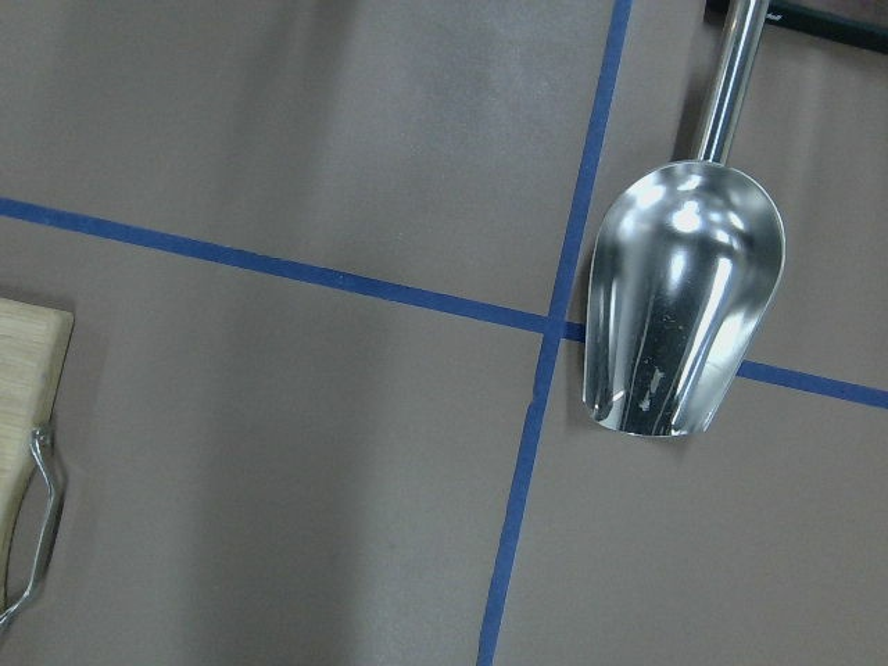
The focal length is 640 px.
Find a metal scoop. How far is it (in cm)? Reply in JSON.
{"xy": [683, 312], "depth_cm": 33.1}
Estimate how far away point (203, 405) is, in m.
0.352
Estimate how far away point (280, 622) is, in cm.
35.0
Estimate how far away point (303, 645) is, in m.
0.350
